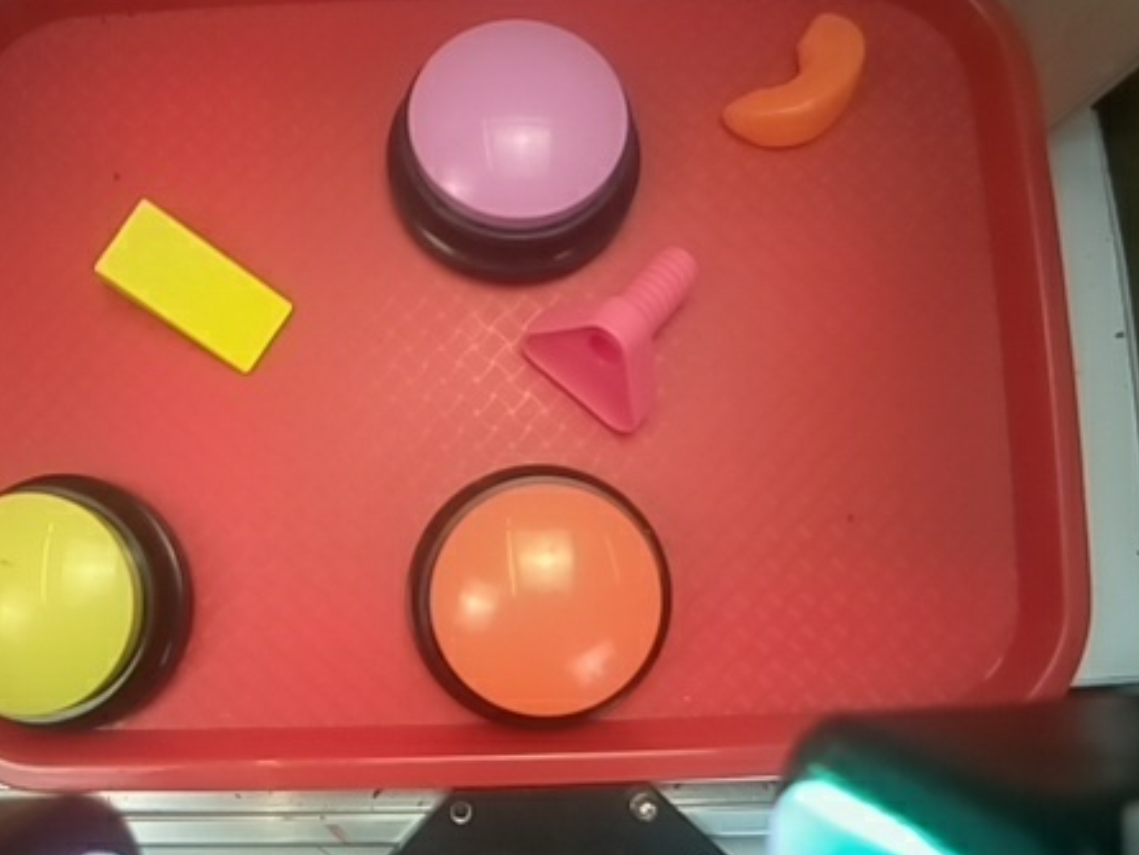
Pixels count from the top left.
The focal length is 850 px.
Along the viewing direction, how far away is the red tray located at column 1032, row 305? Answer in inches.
About 11.3 inches.
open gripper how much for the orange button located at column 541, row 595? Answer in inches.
My estimate is 3.1 inches.
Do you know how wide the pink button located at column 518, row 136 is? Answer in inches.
2.8 inches or so.
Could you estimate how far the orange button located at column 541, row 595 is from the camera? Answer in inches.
Roughly 9.9 inches.
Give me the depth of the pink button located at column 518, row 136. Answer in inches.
About 10.3 inches from the camera.
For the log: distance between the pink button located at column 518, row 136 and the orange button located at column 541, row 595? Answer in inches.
~5.7 inches
